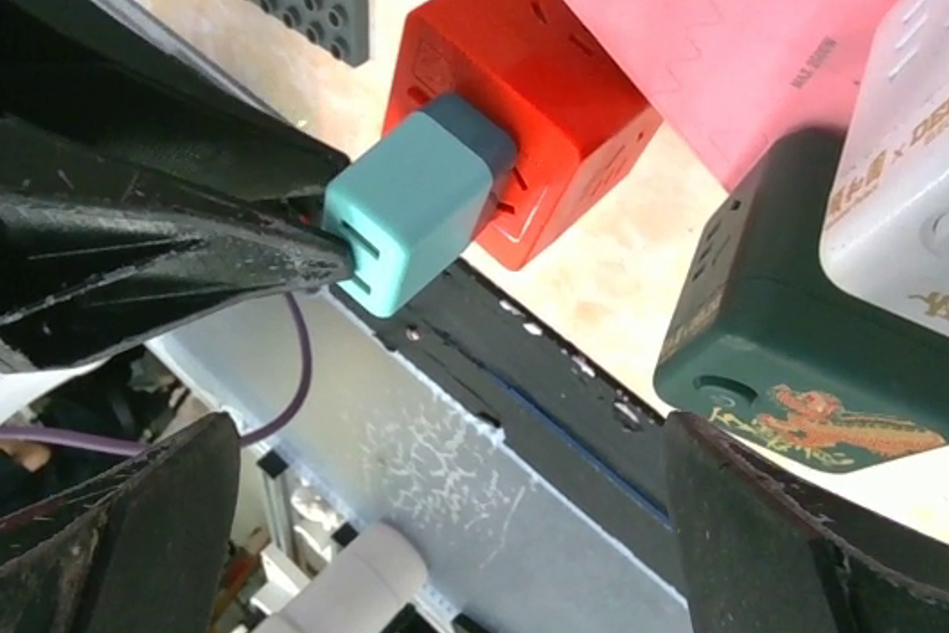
Query: Suppose the teal plug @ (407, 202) leans over sideways onto the green socket cube @ (807, 373). Which side of the teal plug should be propped, left or right, camera's view?
Result: Right.
Query: If this photo were flipped vertically, which side of the green socket cube @ (807, 373) would the teal plug appear on, right or left?
Result: Left.
Query: If a level laser beam moves upward across the image from its bottom, which of the green socket cube @ (807, 373) or the teal plug does it cross first?
Result: The green socket cube.
